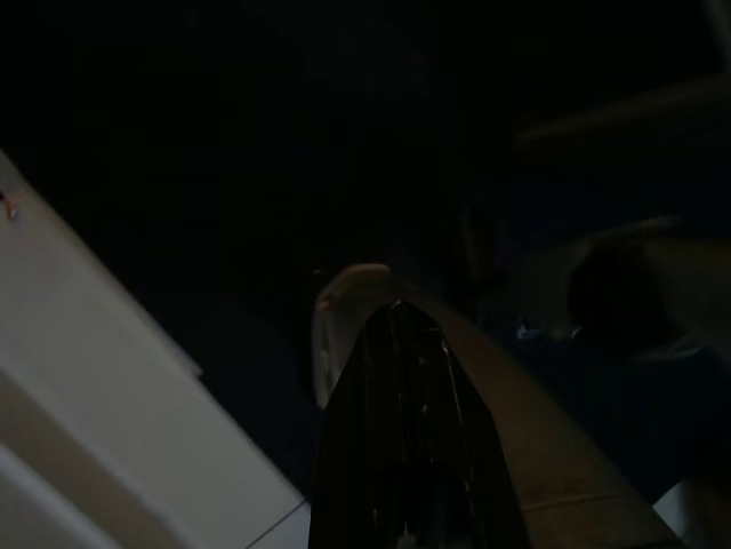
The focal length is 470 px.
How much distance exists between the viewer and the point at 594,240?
1.180ft

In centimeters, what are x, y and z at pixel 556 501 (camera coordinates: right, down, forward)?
(3.9, 4.9, 9.7)

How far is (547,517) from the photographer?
91mm

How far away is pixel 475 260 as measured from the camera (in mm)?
651

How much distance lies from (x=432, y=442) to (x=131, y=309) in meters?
0.61

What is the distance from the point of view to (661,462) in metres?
0.84

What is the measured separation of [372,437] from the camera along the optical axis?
2.79 inches

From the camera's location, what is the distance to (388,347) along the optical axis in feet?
0.29

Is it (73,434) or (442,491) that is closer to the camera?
(442,491)

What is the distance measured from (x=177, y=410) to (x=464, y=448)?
0.65 m

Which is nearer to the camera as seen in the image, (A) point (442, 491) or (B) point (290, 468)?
(A) point (442, 491)

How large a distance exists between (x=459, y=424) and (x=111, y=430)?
2.233ft

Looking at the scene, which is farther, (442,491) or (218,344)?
(218,344)

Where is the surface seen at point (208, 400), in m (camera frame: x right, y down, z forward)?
(-0.230, 0.179, 0.633)

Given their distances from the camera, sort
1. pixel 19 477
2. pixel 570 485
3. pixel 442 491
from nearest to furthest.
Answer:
1. pixel 442 491
2. pixel 570 485
3. pixel 19 477

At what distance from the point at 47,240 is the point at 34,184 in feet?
0.22

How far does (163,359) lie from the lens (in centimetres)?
61.0

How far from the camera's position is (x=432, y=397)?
0.08 metres

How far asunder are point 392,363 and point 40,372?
662 mm

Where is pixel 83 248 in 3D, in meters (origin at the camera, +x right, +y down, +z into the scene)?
(-0.365, -0.029, 0.570)

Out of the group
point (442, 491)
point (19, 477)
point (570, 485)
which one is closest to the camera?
point (442, 491)

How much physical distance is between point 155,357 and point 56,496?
0.20 meters

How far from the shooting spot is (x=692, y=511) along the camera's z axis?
2.845 ft
